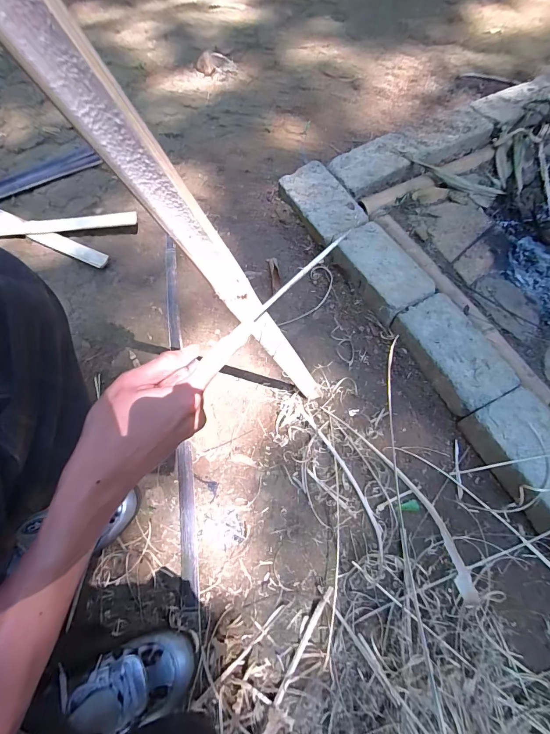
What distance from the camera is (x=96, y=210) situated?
0.837 m

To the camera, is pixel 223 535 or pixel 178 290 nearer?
pixel 223 535

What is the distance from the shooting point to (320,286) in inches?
28.56

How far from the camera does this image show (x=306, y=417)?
0.623 metres

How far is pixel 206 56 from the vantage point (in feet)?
3.599

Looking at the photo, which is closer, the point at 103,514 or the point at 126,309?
the point at 103,514

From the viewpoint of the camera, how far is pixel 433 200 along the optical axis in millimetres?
767

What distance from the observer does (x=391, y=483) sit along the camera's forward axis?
22.59 inches

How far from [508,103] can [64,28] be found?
43.95 inches

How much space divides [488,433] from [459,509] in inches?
5.23

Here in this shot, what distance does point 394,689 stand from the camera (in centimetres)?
43.6

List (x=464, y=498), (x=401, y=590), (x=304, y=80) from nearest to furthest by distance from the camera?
(x=401, y=590) → (x=464, y=498) → (x=304, y=80)

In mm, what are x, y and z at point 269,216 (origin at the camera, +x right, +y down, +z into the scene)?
(-12, -350, 799)

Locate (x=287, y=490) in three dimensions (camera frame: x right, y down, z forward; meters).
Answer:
(0.021, 0.204, 0.569)

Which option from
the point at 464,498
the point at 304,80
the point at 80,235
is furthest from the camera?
the point at 304,80

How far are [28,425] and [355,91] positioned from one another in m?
1.241

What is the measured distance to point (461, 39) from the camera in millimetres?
1181

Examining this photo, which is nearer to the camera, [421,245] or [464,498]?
[464,498]

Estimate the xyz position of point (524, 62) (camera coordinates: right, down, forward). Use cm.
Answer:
(78.9, -96.2, 108.9)

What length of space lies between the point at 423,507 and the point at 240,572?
30.8cm

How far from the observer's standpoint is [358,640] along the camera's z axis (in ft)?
1.535

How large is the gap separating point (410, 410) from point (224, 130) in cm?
90.0

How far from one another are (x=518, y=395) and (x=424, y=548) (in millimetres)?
285
